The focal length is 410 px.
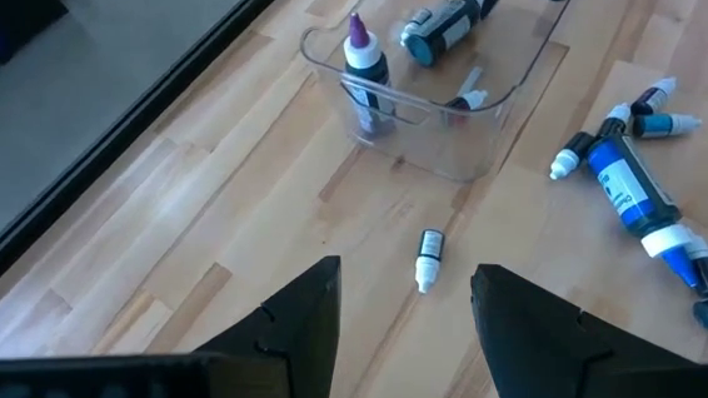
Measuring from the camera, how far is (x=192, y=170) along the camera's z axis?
41.9cm

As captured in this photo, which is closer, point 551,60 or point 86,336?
point 86,336

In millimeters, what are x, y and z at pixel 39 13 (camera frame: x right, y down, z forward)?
(-1642, -971, 2198)

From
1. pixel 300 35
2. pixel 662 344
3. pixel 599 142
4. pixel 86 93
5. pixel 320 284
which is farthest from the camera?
pixel 86 93

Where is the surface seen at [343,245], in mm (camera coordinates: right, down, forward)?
(-9, 40, 344)

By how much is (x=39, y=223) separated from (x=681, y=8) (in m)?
0.682

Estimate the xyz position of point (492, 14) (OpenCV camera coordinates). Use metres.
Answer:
(0.154, -0.205, 0.444)

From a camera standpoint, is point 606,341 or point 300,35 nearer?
point 606,341

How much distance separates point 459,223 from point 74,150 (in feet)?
6.473

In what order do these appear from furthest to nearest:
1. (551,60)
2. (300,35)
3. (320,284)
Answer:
(300,35) → (551,60) → (320,284)

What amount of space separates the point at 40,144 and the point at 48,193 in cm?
181.6

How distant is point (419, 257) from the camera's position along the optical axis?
0.310 meters

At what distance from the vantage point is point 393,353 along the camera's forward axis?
294 millimetres

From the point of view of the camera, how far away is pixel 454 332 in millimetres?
292

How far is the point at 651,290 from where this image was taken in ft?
0.909

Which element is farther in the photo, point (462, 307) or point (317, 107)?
point (317, 107)

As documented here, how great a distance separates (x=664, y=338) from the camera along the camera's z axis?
10.28 inches

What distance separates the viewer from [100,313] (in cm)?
36.0

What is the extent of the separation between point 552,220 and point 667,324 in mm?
104

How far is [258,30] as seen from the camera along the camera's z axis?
0.508m

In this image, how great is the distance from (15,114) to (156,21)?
31.38 inches

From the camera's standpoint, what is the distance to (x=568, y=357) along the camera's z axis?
63mm

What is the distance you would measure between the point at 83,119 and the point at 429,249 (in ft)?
6.803
